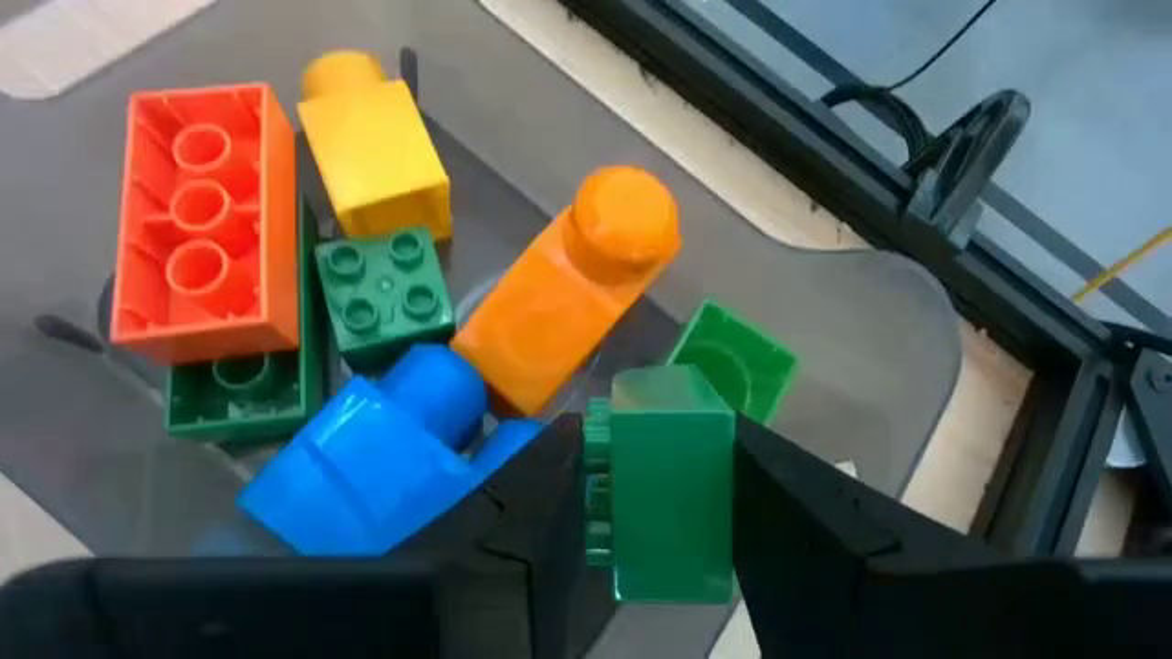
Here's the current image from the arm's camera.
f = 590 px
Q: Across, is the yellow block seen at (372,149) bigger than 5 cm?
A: No.
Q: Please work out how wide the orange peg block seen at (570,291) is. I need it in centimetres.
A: 3.1 cm.
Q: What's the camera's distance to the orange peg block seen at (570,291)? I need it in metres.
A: 0.156 m.
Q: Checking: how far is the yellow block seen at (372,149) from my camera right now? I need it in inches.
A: 6.3 in.
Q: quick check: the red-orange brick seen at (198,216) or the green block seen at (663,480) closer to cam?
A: The green block.
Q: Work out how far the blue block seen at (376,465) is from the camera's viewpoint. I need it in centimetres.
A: 13.5 cm.
